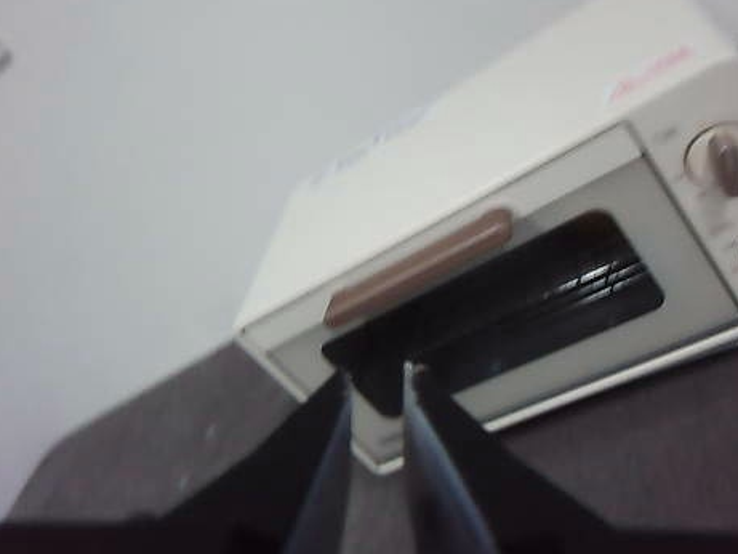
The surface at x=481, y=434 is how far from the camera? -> Approximately 10.4cm.
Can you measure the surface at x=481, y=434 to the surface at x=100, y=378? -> Approximately 109.9cm.
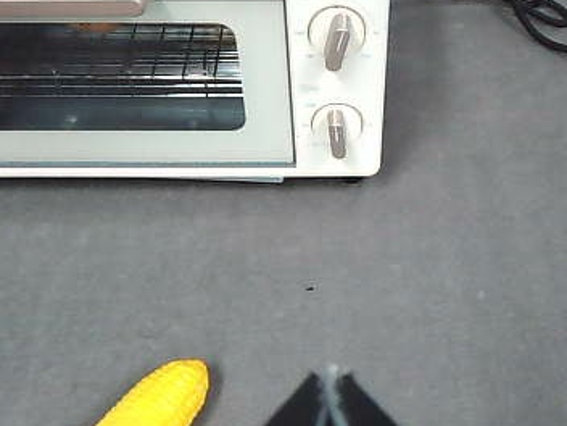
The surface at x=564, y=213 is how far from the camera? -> Approximately 55.5cm.
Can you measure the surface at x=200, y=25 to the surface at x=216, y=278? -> Approximately 17.5cm.
